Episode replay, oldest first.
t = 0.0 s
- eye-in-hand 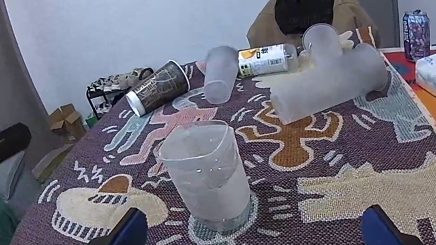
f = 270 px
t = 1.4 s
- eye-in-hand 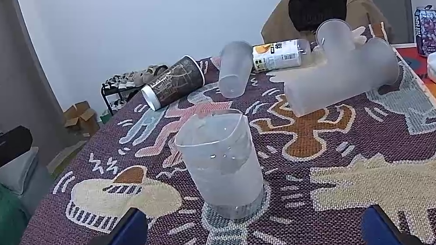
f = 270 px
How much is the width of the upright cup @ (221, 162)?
0.065 m.
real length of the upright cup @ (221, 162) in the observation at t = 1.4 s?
0.112 m.
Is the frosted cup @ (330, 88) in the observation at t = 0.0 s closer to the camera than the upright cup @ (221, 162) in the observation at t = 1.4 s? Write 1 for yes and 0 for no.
0
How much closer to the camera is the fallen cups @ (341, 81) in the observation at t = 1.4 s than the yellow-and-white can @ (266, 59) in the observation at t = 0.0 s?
0.189 m.
